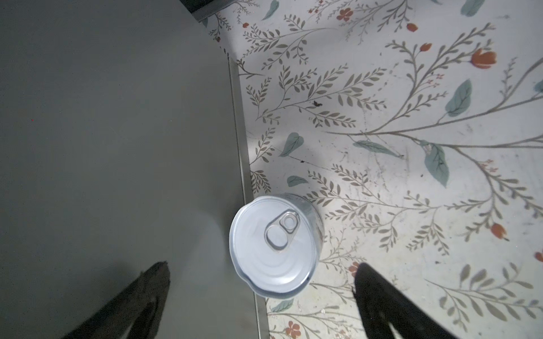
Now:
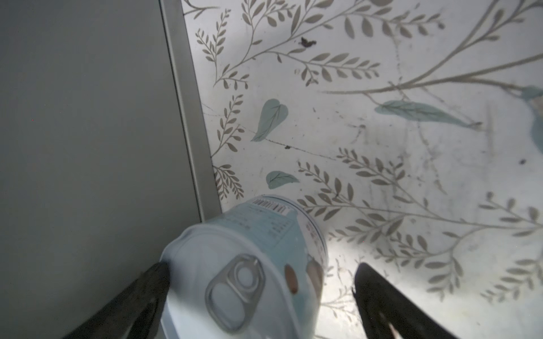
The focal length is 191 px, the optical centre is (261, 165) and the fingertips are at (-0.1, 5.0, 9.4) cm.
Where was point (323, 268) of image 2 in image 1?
[322, 235]
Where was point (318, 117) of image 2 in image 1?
[321, 145]
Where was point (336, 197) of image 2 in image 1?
[330, 192]
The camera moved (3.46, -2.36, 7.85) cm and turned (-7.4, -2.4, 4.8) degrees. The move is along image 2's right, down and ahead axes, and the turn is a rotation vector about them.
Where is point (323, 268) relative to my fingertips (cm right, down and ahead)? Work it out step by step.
Match in image 1: (322, 235)
Lens distortion: small
Without the rotation = (322, 235) rotated by (7.4, 2.4, -4.8) degrees = (333, 203)
Disparity in y = 203 - 268 = -65 px
Pixels from centre = 203 - 165 = 38 px
Depth = (focal length * move down - pixels from centre * move ahead) / disparity = (191 * (-2.36) - 38 * 7.85) / (-65) = (-450.76 - 298.3) / (-65) = -749.06 / (-65) = 11.5 cm
Right of the camera: about 3.8 cm
Down from the camera: about 5.9 cm
Offset = (right, down, depth) - fingertips = (3.8, 5.9, 11.5) - (-0.1, 5.0, 9.4) = (3.9, 0.9, 2.1) cm
Would the fingertips close on that exact spot? maybe
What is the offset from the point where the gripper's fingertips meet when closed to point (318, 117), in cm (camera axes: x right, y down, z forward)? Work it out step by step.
Match in image 1: (321, 145)
Lens distortion: small, but non-square pixels can throw off triangulation
Depth: about 11.8 cm
Right of the camera: about 3.5 cm
Down from the camera: about -2.8 cm
Offset = (right, down, depth) - fingertips = (3.5, -2.8, 11.8) - (-0.1, 5.0, 9.4) = (3.6, -7.8, 2.4) cm
Would the fingertips close on that exact spot? no
